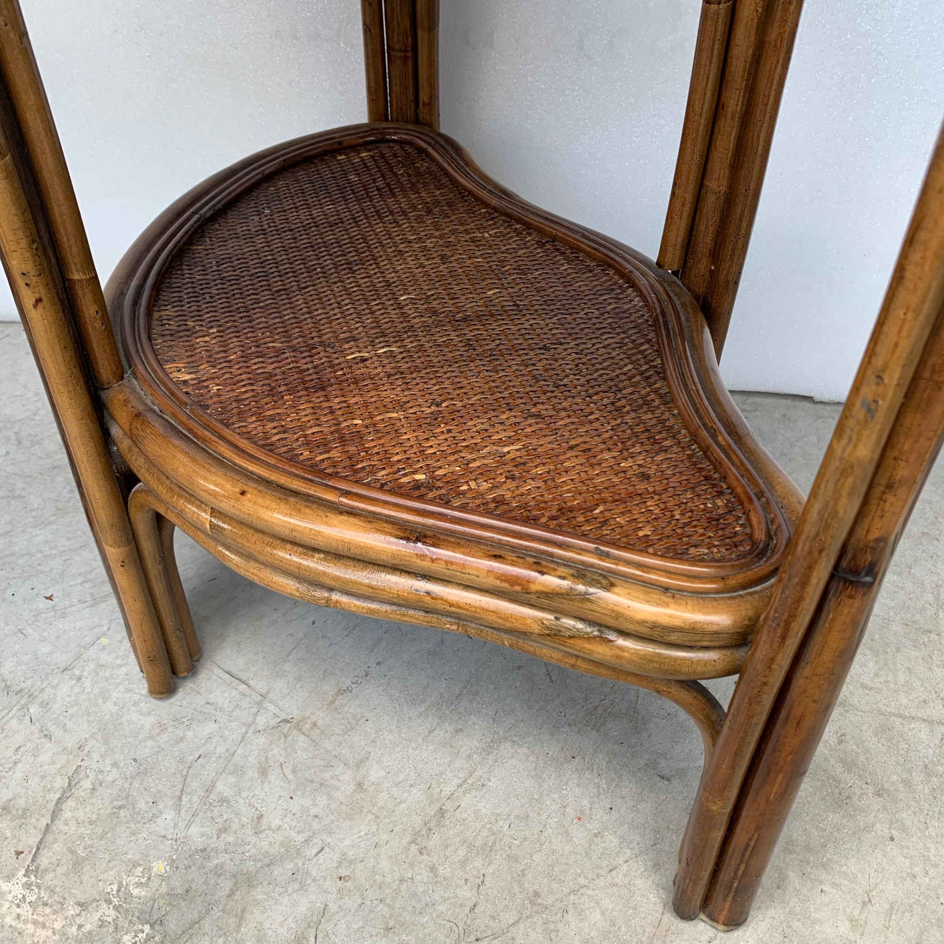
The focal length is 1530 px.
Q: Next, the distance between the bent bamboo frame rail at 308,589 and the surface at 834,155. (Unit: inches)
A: 25.8 inches
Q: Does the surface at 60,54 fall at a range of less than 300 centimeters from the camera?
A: yes
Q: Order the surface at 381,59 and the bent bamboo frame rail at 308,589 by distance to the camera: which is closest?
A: the bent bamboo frame rail at 308,589
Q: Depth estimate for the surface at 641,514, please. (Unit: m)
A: 0.900 meters
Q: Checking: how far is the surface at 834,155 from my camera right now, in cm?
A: 130.9 centimeters
